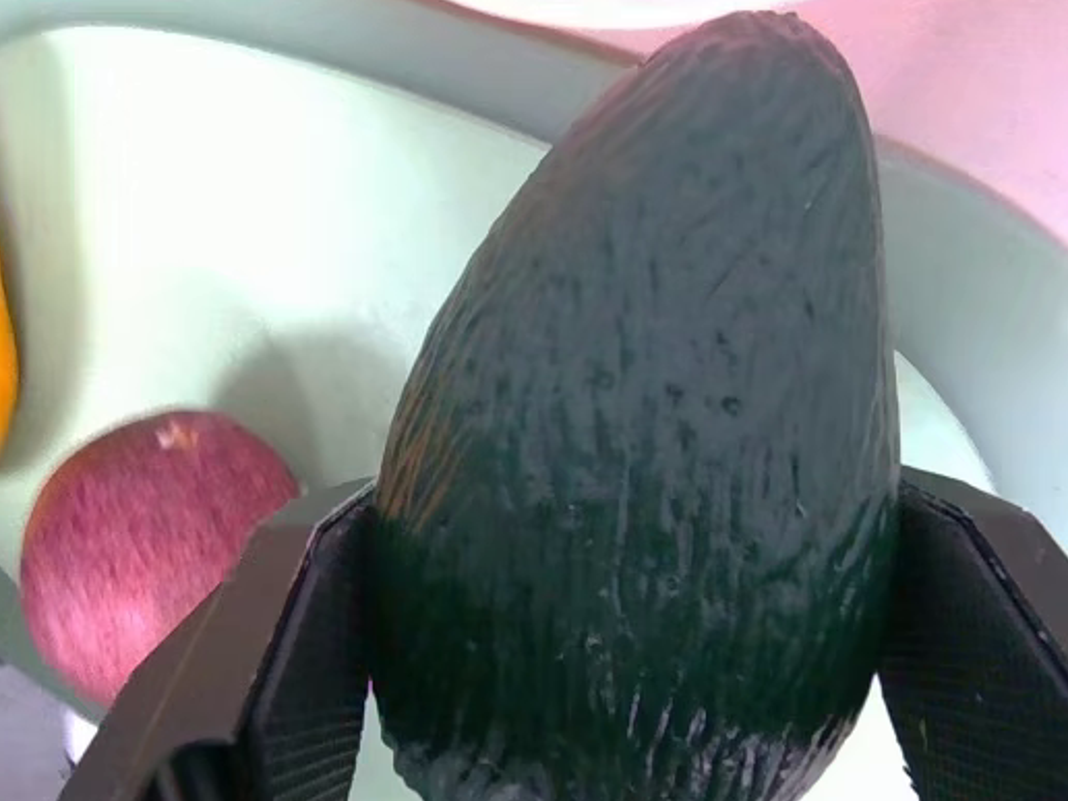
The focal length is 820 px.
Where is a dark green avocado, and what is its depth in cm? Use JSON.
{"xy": [636, 530], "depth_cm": 6.9}
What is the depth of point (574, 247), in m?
0.074
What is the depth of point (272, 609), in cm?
6.7
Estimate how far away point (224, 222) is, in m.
0.166
